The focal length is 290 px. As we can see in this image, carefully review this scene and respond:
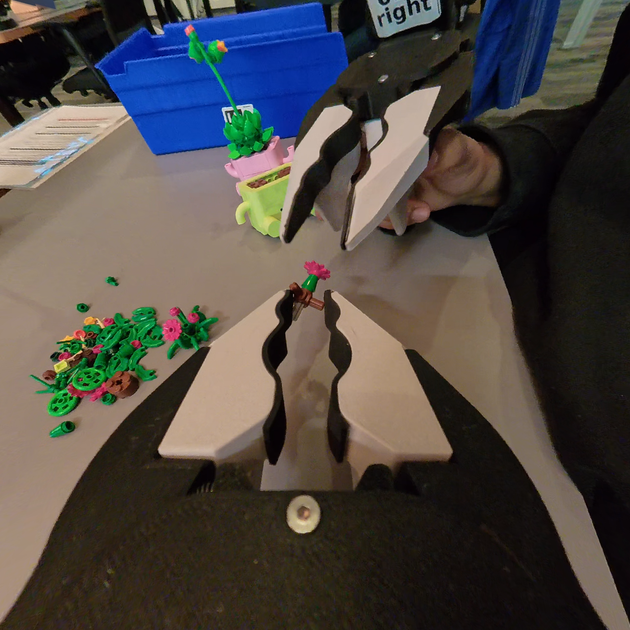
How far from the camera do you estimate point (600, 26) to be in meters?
2.905

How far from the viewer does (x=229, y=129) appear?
0.264 metres

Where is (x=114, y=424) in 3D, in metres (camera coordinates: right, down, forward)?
(-0.128, 0.070, 0.179)

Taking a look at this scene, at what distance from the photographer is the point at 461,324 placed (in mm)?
207

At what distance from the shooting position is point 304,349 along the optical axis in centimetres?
20.3

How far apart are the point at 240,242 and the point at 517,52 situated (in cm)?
166.3

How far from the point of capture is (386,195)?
133 mm

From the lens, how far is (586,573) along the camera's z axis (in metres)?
0.126

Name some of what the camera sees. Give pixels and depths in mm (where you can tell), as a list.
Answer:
- grey table (188, 236): 291 mm
- lime pot (266, 199): 255 mm
- green plant (245, 131): 258 mm
- blue bin (228, 78)

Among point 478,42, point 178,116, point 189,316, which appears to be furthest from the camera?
point 478,42

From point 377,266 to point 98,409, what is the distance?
23.1 centimetres

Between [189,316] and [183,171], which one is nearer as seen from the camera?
[189,316]

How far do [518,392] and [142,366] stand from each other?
0.819 feet

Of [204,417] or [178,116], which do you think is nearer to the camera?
[204,417]

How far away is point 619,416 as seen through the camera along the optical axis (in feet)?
0.438

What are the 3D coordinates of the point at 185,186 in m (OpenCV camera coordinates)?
(-0.160, -0.159, 0.352)

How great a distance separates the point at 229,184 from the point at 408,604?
0.384m

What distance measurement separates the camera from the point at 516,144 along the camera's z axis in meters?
0.234
